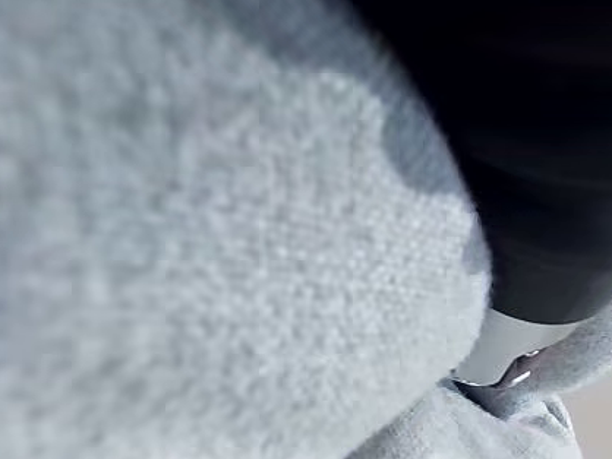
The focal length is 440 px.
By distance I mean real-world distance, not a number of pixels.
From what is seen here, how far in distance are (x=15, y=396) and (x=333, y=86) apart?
0.047 meters

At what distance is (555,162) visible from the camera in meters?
0.057

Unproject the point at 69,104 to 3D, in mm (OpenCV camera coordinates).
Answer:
(-22, -12, 45)

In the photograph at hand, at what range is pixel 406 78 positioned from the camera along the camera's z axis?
0.201 ft

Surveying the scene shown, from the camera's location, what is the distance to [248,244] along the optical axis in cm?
5.5

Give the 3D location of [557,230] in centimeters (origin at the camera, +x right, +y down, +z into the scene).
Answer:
(3.9, 0.0, 6.4)

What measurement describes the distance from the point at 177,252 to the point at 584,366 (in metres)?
0.098

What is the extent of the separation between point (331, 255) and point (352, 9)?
3.2 centimetres

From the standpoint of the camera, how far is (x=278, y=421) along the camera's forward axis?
0.205ft

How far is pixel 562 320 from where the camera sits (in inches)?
2.90

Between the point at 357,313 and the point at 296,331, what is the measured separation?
1.0cm

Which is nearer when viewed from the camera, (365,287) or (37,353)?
(37,353)

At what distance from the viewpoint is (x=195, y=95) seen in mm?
50

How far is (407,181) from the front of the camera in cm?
6.4

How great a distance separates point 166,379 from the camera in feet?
0.171

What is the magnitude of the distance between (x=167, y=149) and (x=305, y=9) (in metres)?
0.024

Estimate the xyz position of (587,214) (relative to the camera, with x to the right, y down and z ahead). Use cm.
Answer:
(4.2, -0.2, 6.2)

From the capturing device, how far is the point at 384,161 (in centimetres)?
6.2

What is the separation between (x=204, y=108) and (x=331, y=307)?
0.031 meters
